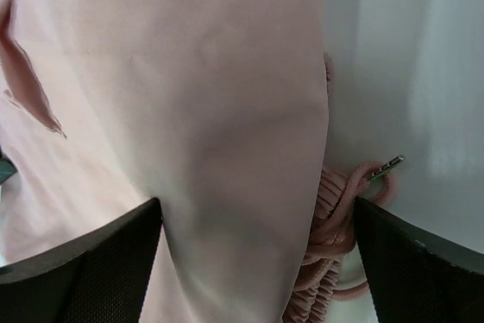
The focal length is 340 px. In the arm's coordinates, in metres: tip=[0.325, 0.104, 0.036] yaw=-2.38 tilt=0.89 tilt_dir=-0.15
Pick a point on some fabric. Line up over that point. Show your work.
Fabric: pixel (171, 86)
Where the gripper would land: (256, 208)
Gap right in the image ≈ -0.022 m
Gap up in the image ≈ 0.053 m
Image right, in the arm's axes = (cos(yaw), sin(yaw)) = (cos(-2.38), sin(-2.38)) = (-0.724, -0.690)
Image up, in the arm's axes = (-sin(yaw), cos(yaw)) = (0.690, -0.724)
Move = gap right * image right + gap up * image up = -0.022 * (-0.724, -0.690) + 0.053 * (0.690, -0.724) = (0.052, -0.023) m
Target = tip + move = (0.325, 0.104) + (0.052, -0.023) = (0.377, 0.081) m
Distance to move = sqrt(0.052^2 + (-0.023)^2) = 0.057 m
Lined up before the move (within 0.02 m)? 0.057 >= 0.02, so no
